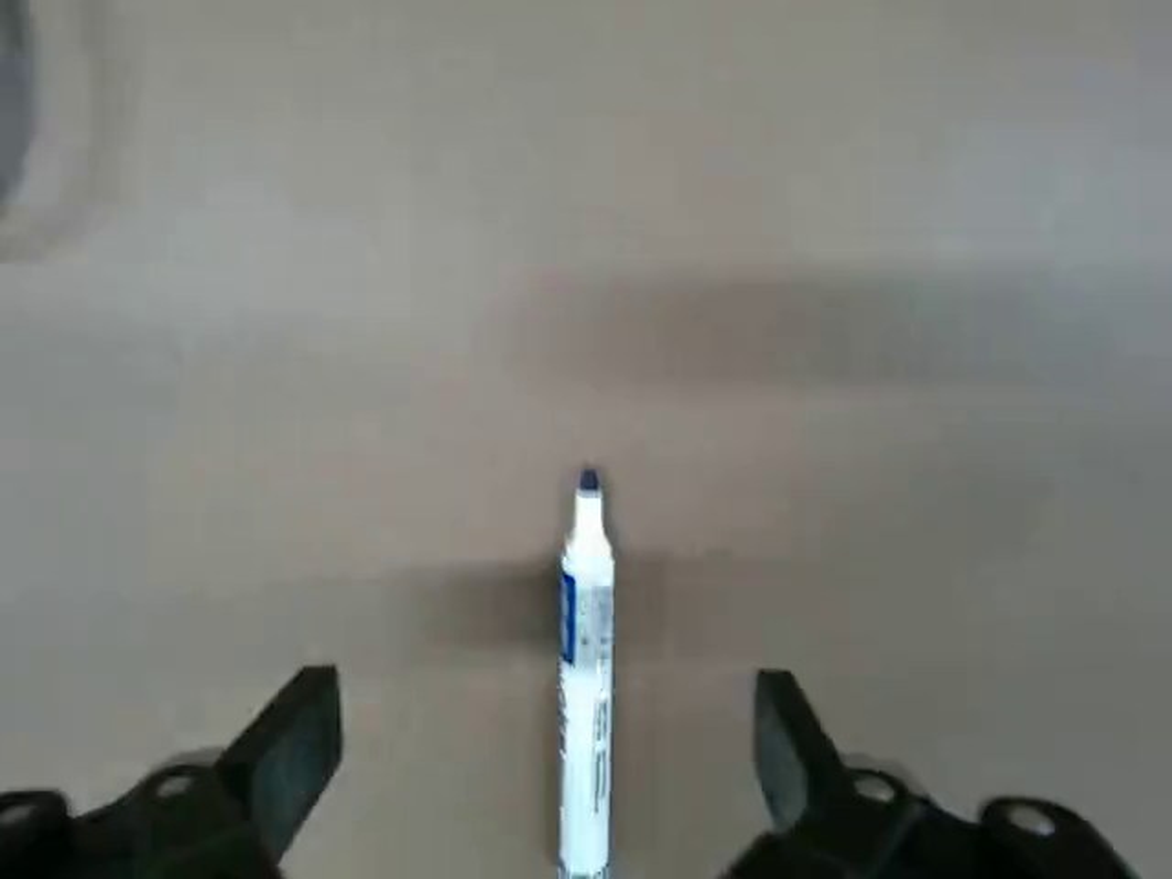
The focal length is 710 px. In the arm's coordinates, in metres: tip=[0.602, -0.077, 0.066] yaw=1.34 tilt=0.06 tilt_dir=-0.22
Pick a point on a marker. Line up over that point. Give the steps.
Marker: pixel (588, 559)
Going straight down, the gripper lands at: (564, 584)
Error right in the picture ≈ 0.007 m
Error up in the picture ≈ 0.008 m
Picture right, in the arm's axes = (cos(yaw), sin(yaw)) = (cos(1.34), sin(1.34)) = (0.229, 0.973)
Picture up, in the arm's axes = (-sin(yaw), cos(yaw)) = (-0.973, 0.229)
Move = error right · picture right + error up · picture up = 0.007 · (0.229, 0.973) + 0.008 · (-0.973, 0.229) = (-0.006, 0.009) m
New position = tip + move = (0.602, -0.077) + (-0.006, 0.009) = (0.596, -0.068) m
Length of the move = √((-0.006)² + 0.009²) = 0.011 m
Lined up already (within 0.02 m)? 0.011 < 0.02, so yes
